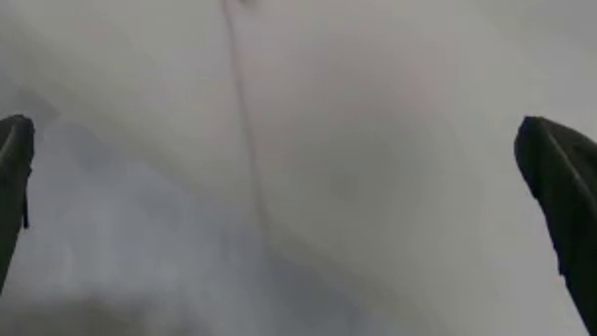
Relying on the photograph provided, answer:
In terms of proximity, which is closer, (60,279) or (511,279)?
(511,279)

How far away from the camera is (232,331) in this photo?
804 millimetres

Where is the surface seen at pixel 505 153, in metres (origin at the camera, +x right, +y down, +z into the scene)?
(0.102, -0.008, 0.336)

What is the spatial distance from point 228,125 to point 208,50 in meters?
0.087

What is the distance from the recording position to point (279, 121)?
0.455 m

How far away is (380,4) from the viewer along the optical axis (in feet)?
1.015

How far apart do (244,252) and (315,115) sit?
1.490 ft

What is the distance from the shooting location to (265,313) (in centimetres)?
80.6

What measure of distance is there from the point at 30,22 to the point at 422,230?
0.438 metres

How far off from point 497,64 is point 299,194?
25.9cm

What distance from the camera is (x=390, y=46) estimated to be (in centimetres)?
32.8

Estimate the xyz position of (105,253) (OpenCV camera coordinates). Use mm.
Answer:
(-263, 117, 868)

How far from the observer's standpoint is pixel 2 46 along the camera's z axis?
769 millimetres

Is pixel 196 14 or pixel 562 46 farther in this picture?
pixel 196 14

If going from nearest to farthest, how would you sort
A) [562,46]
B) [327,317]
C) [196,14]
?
1. [562,46]
2. [196,14]
3. [327,317]

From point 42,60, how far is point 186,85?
283 millimetres

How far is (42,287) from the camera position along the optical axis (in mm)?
860

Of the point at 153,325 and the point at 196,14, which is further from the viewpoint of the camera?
the point at 153,325

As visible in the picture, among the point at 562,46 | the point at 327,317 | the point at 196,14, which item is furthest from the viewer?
the point at 327,317

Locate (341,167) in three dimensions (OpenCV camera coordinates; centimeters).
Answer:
(2.8, -0.1, 45.0)

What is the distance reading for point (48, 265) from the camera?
2.862 feet

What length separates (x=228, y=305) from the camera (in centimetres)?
81.9

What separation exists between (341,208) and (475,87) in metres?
0.203
